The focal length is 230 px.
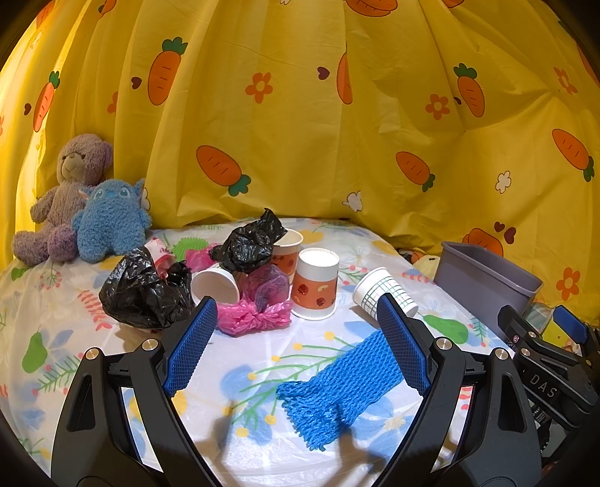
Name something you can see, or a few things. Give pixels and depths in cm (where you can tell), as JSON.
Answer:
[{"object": "floral tablecloth", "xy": [263, 375], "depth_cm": 20.3}, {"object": "tipped green-grid paper cup", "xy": [383, 290]}, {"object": "grey bin", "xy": [484, 281], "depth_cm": 28.5}, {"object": "upturned orange cup", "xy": [317, 285], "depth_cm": 28.1}, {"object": "white tipped cup", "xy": [216, 287], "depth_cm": 27.2}, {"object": "yellow carrot-print curtain", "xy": [300, 112], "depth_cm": 44.9}]

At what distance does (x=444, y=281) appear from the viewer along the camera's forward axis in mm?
373

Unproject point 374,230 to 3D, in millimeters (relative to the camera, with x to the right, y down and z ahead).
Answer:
(225, -26, 637)

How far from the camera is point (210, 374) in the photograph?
0.639ft

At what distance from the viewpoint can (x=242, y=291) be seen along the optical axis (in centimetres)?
27.2

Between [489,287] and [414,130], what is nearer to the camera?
[489,287]

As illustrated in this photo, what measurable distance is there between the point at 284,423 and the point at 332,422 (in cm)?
4.2

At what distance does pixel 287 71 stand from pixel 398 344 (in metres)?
0.537

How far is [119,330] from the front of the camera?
0.213m

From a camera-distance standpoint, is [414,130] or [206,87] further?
[414,130]

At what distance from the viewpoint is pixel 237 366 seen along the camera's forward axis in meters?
0.210

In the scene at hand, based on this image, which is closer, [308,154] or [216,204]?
[308,154]

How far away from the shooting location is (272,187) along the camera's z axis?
559 mm

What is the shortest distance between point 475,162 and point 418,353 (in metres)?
0.752

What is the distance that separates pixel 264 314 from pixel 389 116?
2.012ft

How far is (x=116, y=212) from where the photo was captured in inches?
14.27

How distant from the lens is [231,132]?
1.650 feet

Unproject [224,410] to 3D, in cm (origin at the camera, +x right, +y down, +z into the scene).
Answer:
(-6.7, 15.7, 15.7)
